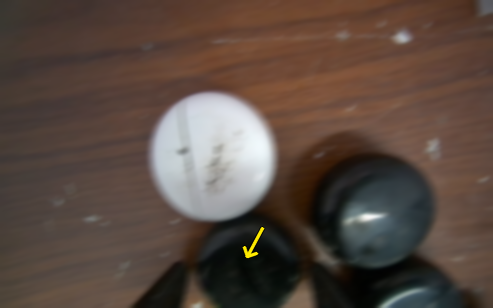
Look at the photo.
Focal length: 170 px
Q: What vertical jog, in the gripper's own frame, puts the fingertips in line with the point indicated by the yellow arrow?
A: Moving 2 cm up aligns it.
